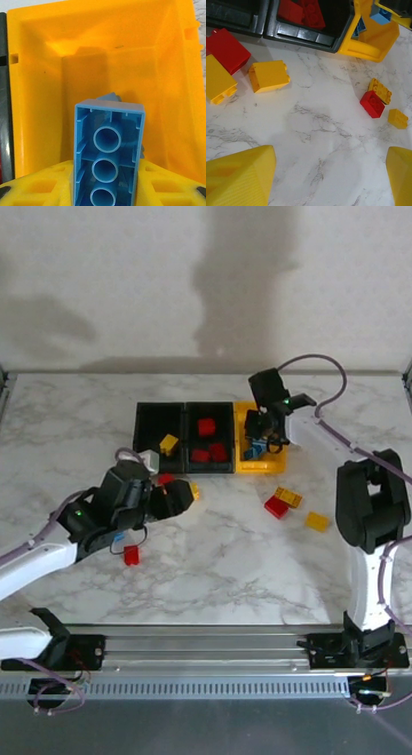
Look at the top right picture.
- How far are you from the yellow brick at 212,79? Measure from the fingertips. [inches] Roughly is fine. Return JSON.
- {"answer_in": 6}
